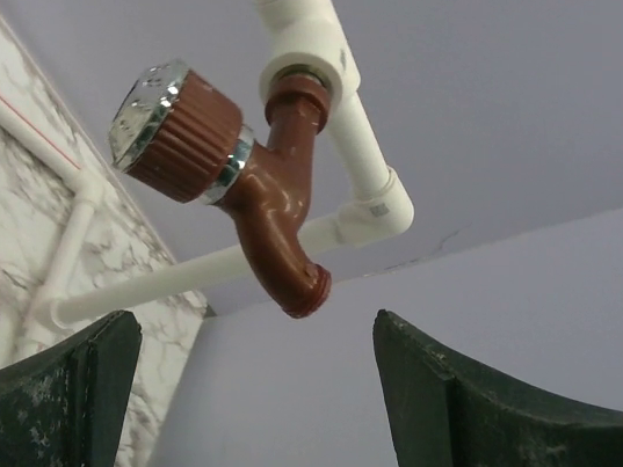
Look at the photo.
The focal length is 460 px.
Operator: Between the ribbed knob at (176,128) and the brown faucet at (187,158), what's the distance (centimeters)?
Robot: Estimated: 0.9 cm.
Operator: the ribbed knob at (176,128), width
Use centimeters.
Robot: The ribbed knob at (176,128): about 3.2 cm.
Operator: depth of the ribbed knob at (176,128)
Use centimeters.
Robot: Somewhere near 12.3 cm.
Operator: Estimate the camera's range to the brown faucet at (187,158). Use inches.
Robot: Around 5.0 in.
